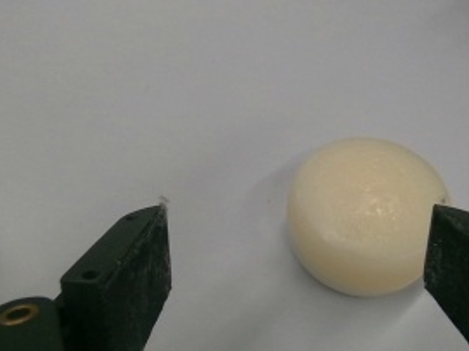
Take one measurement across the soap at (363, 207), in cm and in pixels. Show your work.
Actual size: about 7.0 cm
Edge pixels: (335, 290), (387, 140)
Size in pixels = sqrt((387 - 335)^2 + (290 - 140)^2) = 159 px
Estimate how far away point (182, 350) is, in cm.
15.0
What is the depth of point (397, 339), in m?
0.153
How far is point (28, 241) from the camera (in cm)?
17.7
